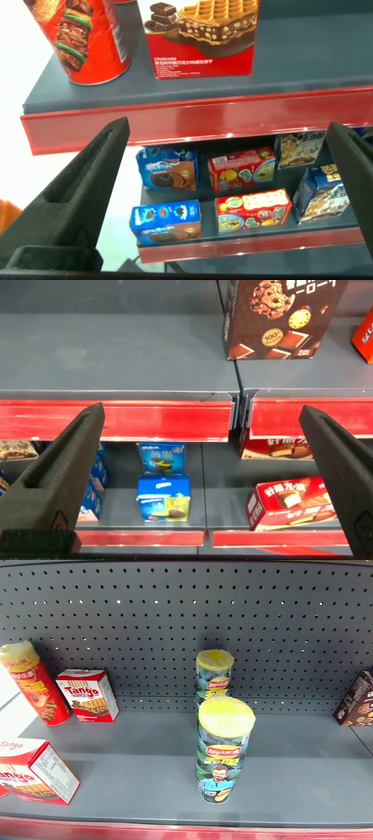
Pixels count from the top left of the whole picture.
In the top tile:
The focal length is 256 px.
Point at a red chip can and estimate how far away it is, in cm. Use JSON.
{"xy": [83, 39], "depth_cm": 21.9}
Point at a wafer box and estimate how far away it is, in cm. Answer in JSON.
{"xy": [200, 35], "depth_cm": 21.5}
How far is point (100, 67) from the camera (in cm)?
23.9
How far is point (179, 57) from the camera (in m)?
0.230
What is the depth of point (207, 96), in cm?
23.7
